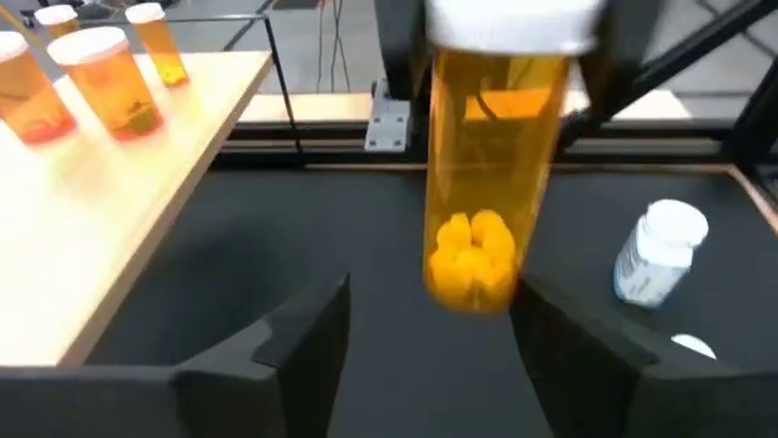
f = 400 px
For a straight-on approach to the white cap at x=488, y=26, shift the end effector 4 millimetres right and 63 millimetres up.
